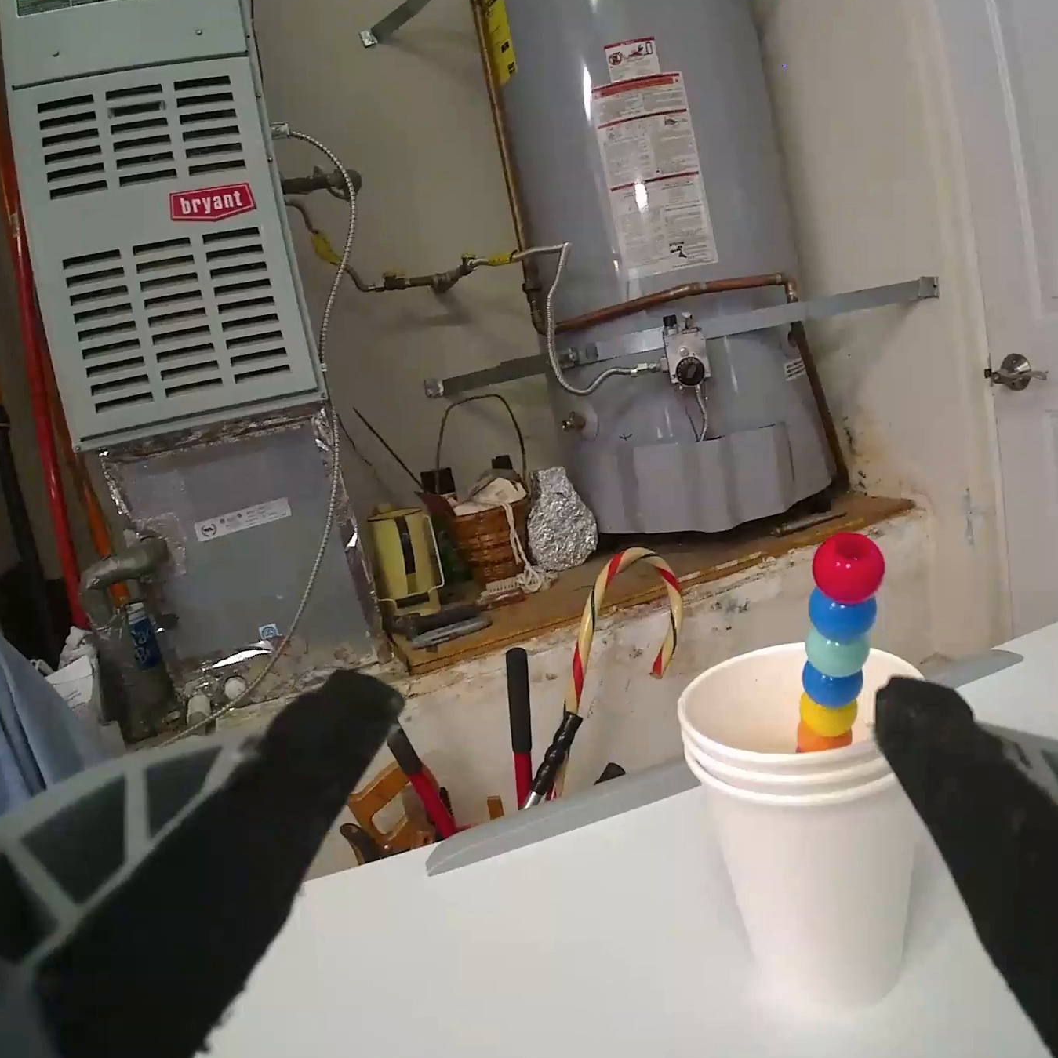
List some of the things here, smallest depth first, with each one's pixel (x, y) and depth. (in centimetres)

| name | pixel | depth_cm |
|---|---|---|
| colorful bead stick | [848, 568] | 18.1 |
| blue cloth | [838, 622] | 19.3 |
| white paper cup | [817, 849] | 24.7 |
| brown wicker basket | [484, 539] | 153.9 |

